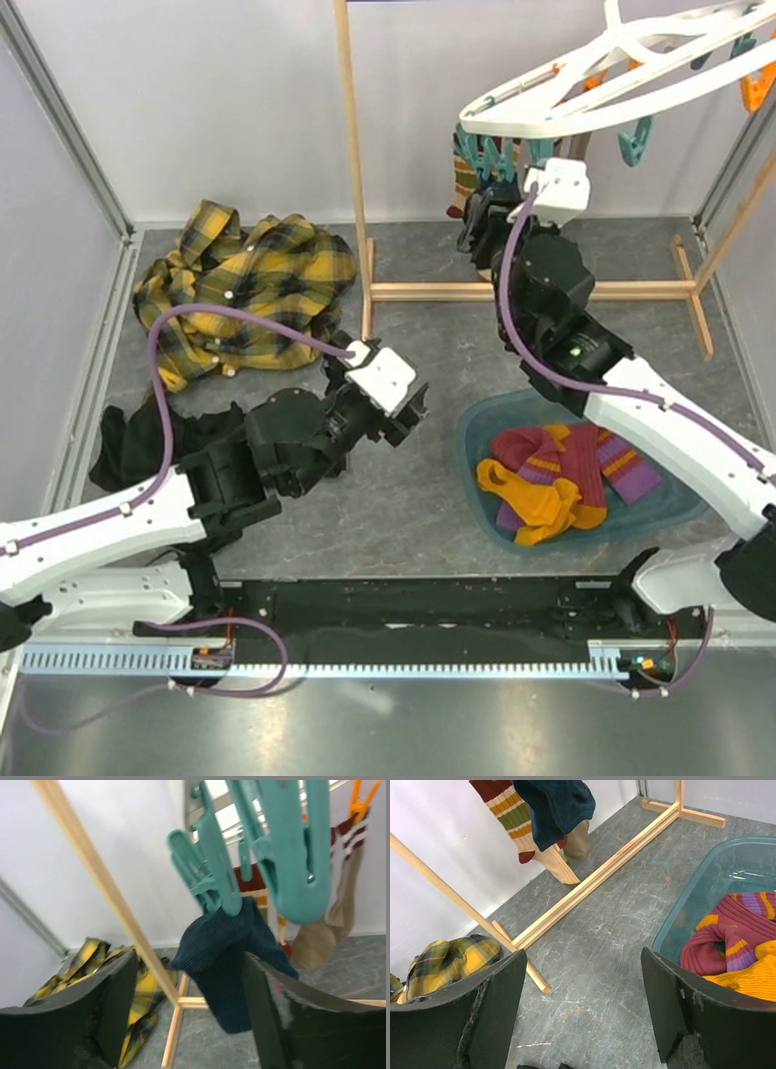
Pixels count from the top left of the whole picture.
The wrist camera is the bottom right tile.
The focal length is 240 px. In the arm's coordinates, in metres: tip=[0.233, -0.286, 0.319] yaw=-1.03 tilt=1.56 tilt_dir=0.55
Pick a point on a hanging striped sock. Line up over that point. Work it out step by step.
Hanging striped sock: at (507, 813)
Where the gripper would land: (642, 1050)
Gap right in the image: about -0.161 m
Gap up in the image: about 0.352 m
Image right, in the arm's axes = (cos(yaw), sin(yaw)) = (cos(-1.03), sin(-1.03)) = (0.515, -0.857)
Image up, in the arm's axes = (-sin(yaw), cos(yaw)) = (0.857, 0.515)
Move = gap right * image right + gap up * image up = -0.161 * (0.515, -0.857) + 0.352 * (0.857, 0.515) = (0.219, 0.319) m
Target = tip + move = (0.233, -0.286) + (0.219, 0.319) = (0.452, 0.033) m
Length of the move = sqrt(0.219^2 + 0.319^2) = 0.387 m
Lined up to begin with (within 0.02 m)? 0.387 >= 0.02, so no
